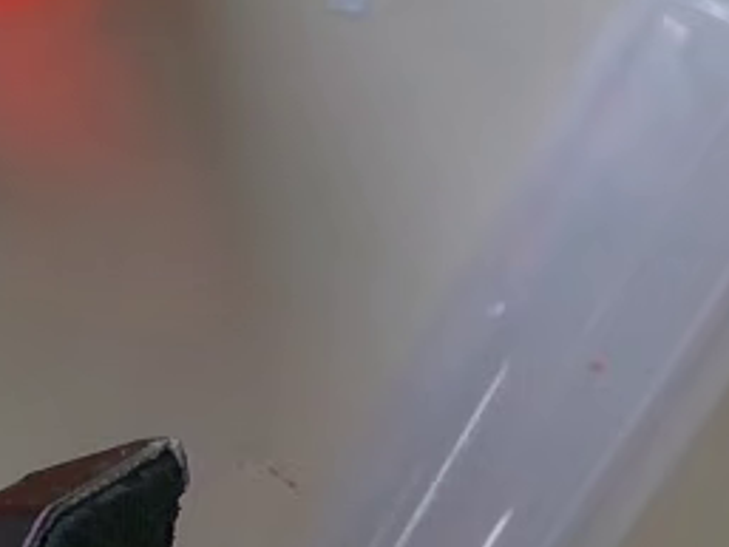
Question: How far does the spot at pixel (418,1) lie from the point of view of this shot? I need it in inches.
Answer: 6.3 inches.

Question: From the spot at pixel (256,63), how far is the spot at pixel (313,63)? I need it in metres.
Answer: 0.008 metres.

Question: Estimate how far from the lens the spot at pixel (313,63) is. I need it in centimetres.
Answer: 16.6 centimetres.

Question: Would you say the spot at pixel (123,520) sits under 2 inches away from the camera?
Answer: Nope.

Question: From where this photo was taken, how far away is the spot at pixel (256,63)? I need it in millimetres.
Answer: 168 millimetres.

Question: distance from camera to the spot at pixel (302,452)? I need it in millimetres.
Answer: 165 millimetres.

